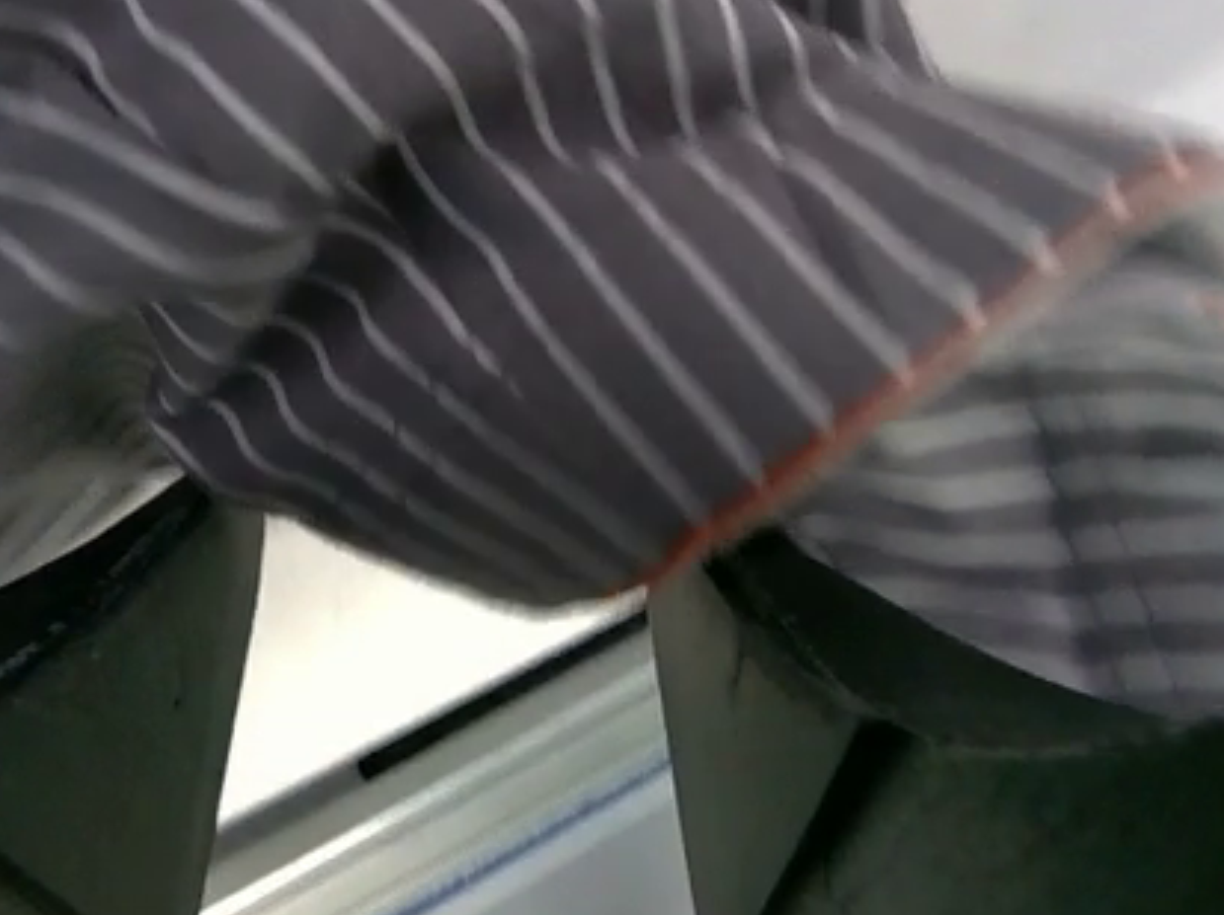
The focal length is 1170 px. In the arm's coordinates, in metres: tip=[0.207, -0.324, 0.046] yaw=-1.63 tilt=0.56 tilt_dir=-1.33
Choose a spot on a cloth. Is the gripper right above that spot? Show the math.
Cloth: pixel (327, 66)
Going straight down, the gripper lands at: (352, 332)
Offset right in the image ~ -0.016 m
Offset up in the image ~ 0.067 m
Image right, in the arm's axes = (cos(yaw), sin(yaw)) = (cos(-1.63), sin(-1.63)) = (-0.059, -0.998)
Image up, in the arm's axes = (-sin(yaw), cos(yaw)) = (0.998, -0.059)
Move = offset right * image right + offset up * image up = -0.016 * (-0.059, -0.998) + 0.067 * (0.998, -0.059) = (0.068, 0.012) m
Goal = tip + move = (0.207, -0.324) + (0.068, 0.012) = (0.275, -0.312) m
Distance to move = sqrt(0.068**2 + 0.012**2) = 0.069 m
Lined up (within 0.02 m)? 0.069 >= 0.02, so no
